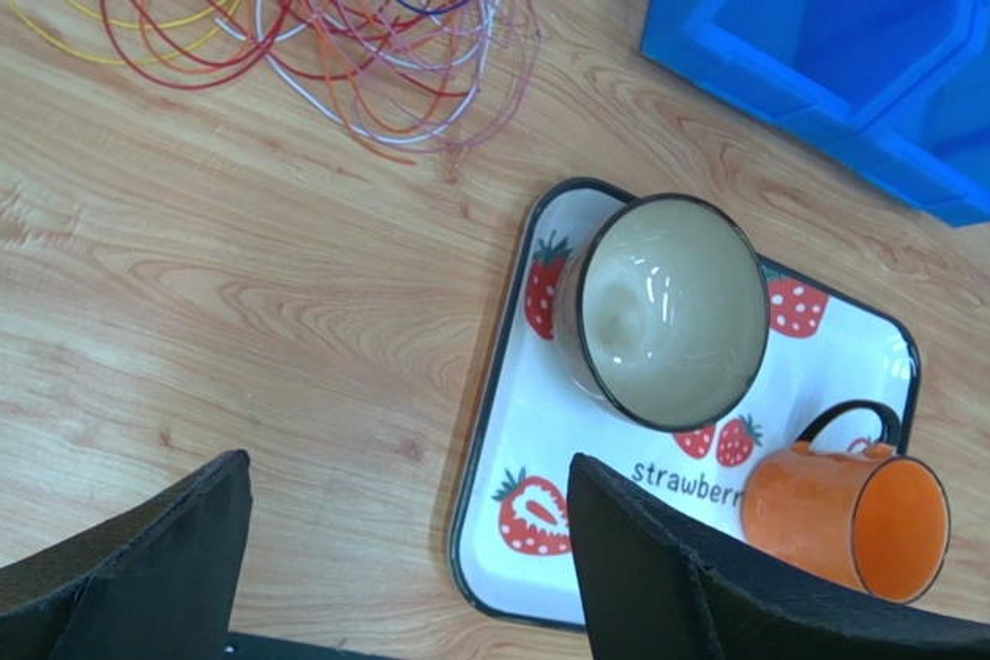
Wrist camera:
- Which way should I jog the tool to line it up with the orange mug, left or right?
- For the orange mug, it's right.
- Along the tool's pointing axis, how far past the tip is the orange mug in cm?
- About 11.6 centimetres, forward only.
